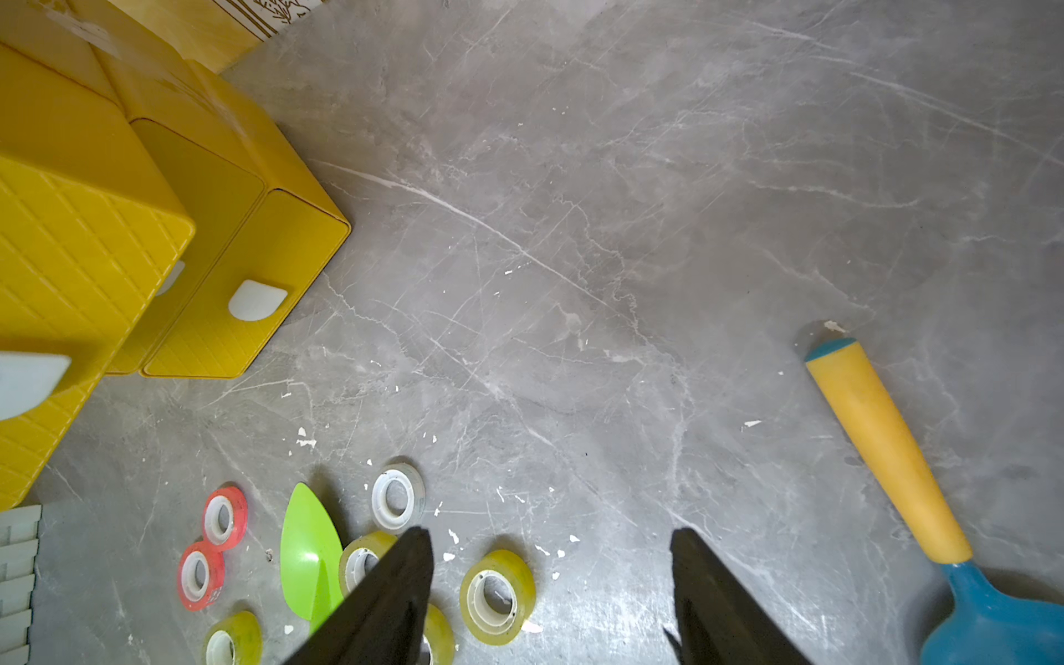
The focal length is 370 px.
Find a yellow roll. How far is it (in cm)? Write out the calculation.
Location: (493, 627)
Edges: (465, 576), (528, 617)
Size in the image = sqrt((528 - 465)^2 + (617 - 576)^2) = 75 px
Real size ≈ 4.7 cm
Depth = focal length * real size / size in the image = 370 * 4.7 / 75 = 23.2 cm
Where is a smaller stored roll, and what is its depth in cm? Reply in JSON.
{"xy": [371, 546], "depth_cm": 27.6}
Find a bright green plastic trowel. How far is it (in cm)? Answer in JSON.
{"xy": [312, 548], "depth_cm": 30.9}
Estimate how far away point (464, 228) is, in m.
0.306
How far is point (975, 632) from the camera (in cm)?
16.8
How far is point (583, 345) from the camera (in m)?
0.260
